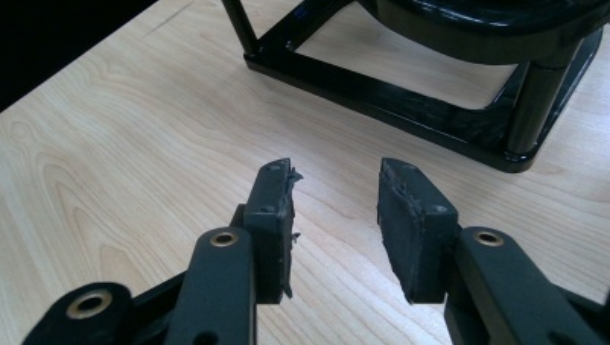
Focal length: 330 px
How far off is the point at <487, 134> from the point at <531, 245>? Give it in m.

Roughly 0.07 metres in a straight line.

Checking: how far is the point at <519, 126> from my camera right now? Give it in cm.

About 18 centimetres.

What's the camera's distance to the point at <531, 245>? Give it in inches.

The point at <531, 245> sits about 7 inches away.

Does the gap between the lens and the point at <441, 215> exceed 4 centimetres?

Yes

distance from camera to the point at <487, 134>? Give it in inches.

8 inches.

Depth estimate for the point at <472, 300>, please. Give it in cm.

Around 7 centimetres.

